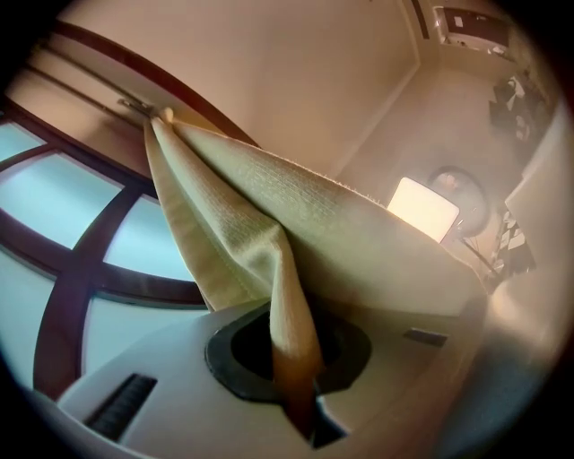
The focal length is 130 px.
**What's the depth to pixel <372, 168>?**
155.2 cm

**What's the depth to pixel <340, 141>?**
150.6 cm

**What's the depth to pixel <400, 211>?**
65.5 cm

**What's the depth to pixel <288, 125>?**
111.5 cm

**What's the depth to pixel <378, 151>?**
156.3 cm

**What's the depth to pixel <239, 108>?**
83.1 cm

